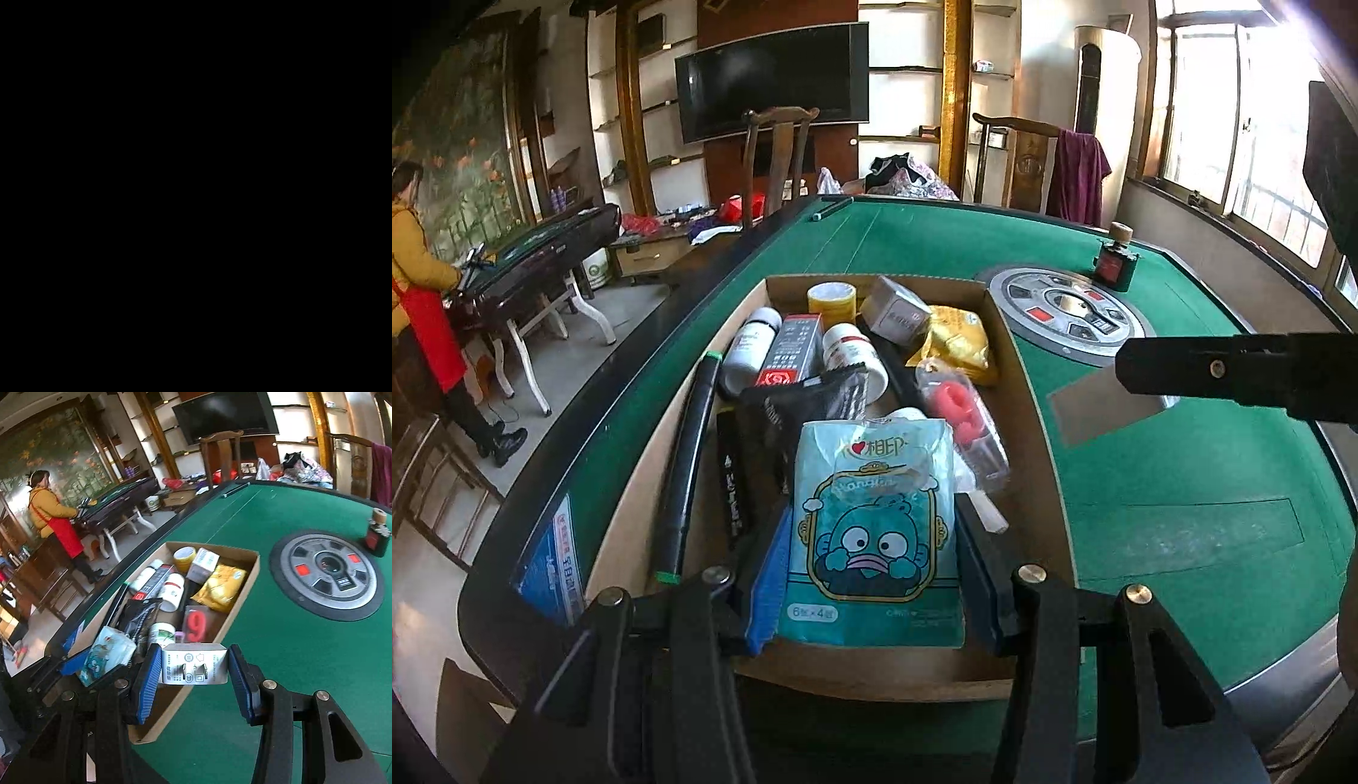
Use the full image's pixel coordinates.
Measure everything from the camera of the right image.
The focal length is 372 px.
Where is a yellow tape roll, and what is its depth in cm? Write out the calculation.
Position in the image: (831, 300)
Edge pixels: (808, 308), (856, 303)
Size in pixels = sqrt((856 - 808)^2 + (308 - 303)^2) = 48 px
True size: about 3.9 cm
Distance from the camera = focal length * true size / size in pixels = 372 * 3.9 / 48 = 30.2 cm
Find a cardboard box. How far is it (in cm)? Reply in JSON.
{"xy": [1027, 387], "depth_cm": 21.0}
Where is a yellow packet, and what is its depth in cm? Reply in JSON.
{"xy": [957, 344], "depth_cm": 25.3}
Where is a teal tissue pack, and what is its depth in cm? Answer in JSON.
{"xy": [873, 519], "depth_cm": 10.2}
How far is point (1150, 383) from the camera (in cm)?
9.6
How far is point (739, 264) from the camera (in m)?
0.42
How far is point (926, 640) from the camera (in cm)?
8.6
